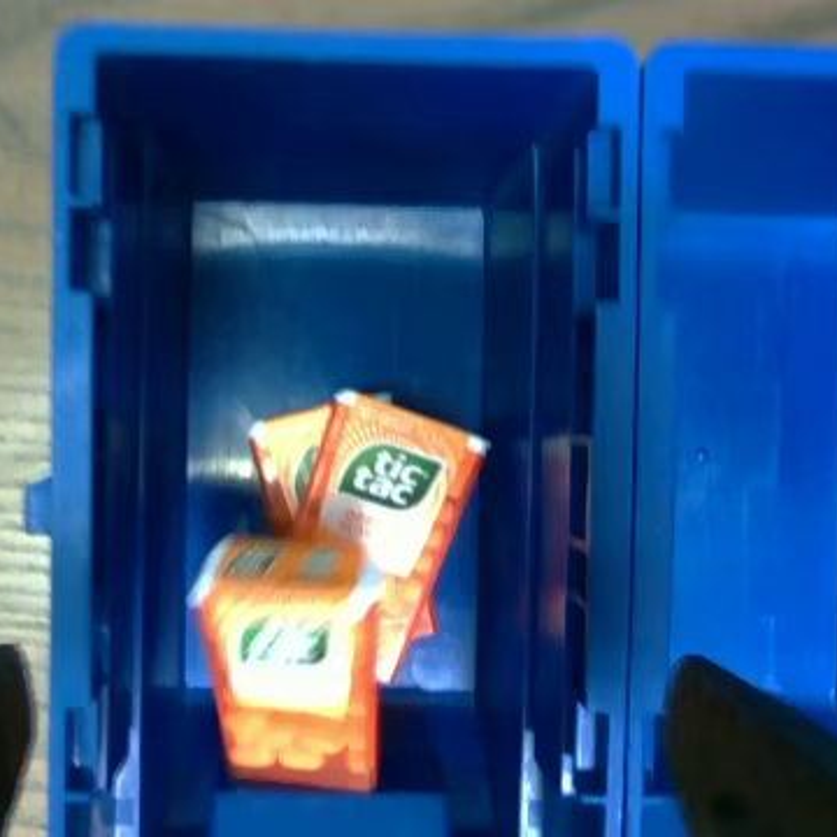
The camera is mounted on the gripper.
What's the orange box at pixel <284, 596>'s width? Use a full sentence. The width across the orange box at pixel <284, 596> works out to 34 mm.
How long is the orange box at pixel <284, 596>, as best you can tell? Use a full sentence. A ruler laid along the orange box at pixel <284, 596> would read about 55 mm.
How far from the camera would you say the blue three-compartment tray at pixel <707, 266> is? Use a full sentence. The distance from the camera to the blue three-compartment tray at pixel <707, 266> is 211 mm.
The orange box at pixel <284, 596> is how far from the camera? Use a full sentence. Measured from the camera, the orange box at pixel <284, 596> is 156 mm away.
